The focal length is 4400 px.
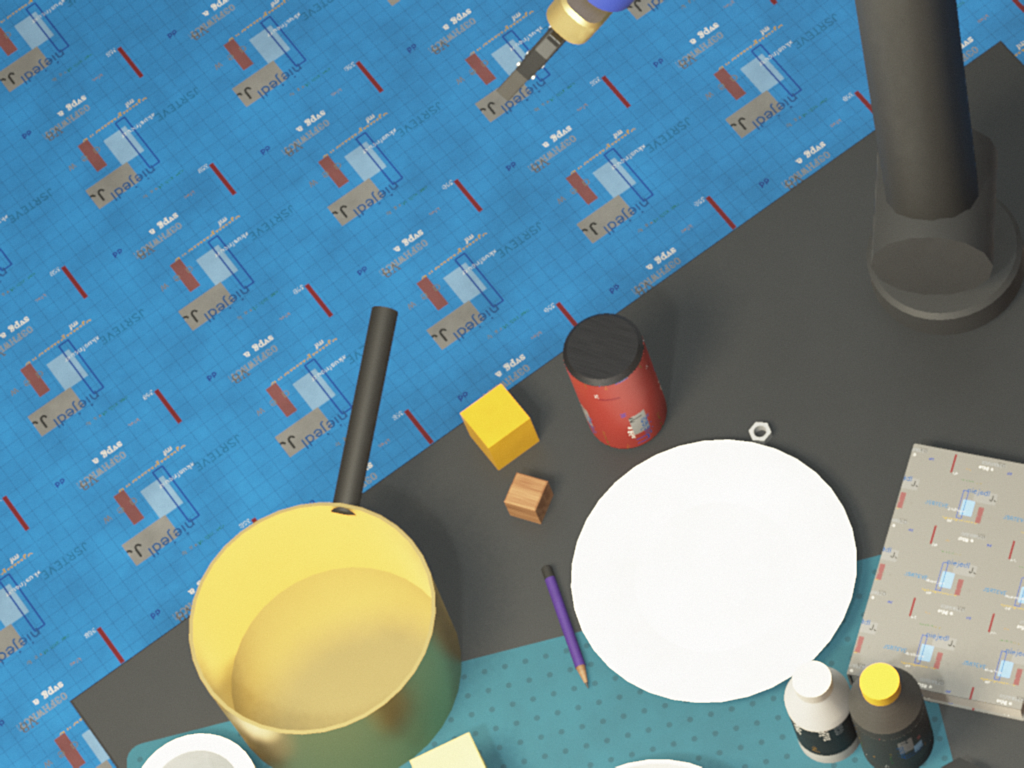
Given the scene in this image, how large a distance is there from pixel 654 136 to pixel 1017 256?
3.146ft

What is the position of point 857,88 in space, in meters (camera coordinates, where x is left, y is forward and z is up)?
(-0.351, 4.475, 0.301)

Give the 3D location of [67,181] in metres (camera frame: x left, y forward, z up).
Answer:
(0.466, 4.612, 0.212)

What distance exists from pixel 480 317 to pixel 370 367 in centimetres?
90.5

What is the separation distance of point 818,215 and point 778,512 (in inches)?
10.97

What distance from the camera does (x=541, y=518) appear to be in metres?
3.595

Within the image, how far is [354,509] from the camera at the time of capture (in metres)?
3.507

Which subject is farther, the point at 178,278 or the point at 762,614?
the point at 178,278

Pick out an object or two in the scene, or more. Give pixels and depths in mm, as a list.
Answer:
- can (615, 380): 3510 mm
- book (952, 584): 3477 mm

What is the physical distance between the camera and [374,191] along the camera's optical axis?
4.532 meters

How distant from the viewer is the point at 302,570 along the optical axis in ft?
11.817

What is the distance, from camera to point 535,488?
3.584 metres

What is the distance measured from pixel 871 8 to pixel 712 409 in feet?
1.646

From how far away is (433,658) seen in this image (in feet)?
11.354

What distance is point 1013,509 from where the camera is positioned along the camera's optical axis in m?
3.496

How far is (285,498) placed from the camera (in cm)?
438.8

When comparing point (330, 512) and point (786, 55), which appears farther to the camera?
point (786, 55)

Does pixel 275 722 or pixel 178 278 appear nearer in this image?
pixel 275 722
